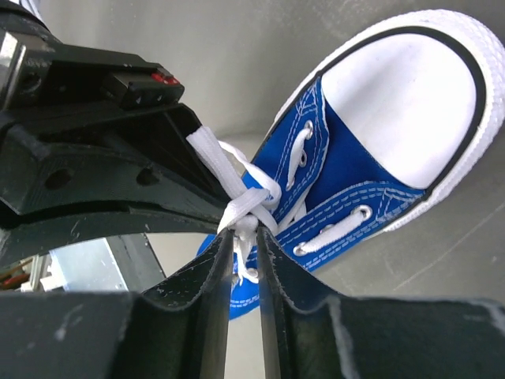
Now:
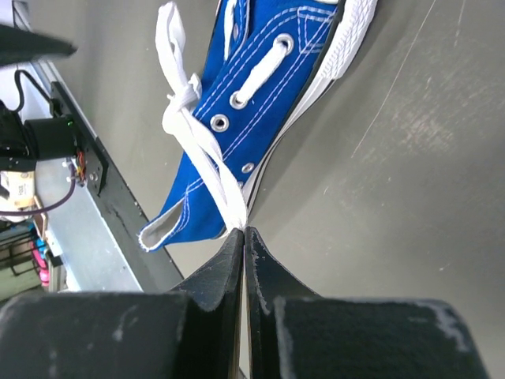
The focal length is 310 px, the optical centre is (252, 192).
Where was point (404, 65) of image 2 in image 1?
[470, 234]
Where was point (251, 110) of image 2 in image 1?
[311, 257]
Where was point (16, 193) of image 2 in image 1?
hidden
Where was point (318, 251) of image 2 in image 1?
hidden
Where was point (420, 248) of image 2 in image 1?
out of view
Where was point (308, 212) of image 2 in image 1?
hidden
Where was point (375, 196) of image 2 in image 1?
hidden
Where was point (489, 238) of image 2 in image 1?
out of view
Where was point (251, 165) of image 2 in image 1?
hidden
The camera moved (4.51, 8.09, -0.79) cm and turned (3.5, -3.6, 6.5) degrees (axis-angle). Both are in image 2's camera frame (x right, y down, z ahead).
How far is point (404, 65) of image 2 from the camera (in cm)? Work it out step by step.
In image 1: (470, 234)
Lens distortion: small
Corrected for the turn = (470, 234) rotated by (-3.5, 3.6, -6.5) degrees = (507, 228)
Disparity in y = 228 − 65 = 163 px
Pixels from centre = 228 − 192 = 36 px
Depth = (focal length × move down − pixels from centre × move ahead) / disparity = (310 × 8.09 − 36 × (-0.79)) / 163 = (2507.9 − (-28.44)) / 163 = 2536.34 / 163 = 15.6 cm
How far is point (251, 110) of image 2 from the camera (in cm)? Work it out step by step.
In image 1: (311, 257)
Lens distortion: small
Corrected for the turn = (311, 257) rotated by (-3.5, 3.6, -6.5) degrees = (341, 270)
Disparity in y = 270 − 110 = 160 px
Pixels from centre = 270 − 192 = 78 px
Depth = (focal length × move down − pixels from centre × move ahead) / disparity = (310 × 8.09 − 78 × (-0.79)) / 160 = (2507.9 − (-61.62)) / 160 = 2569.52 / 160 = 16.1 cm
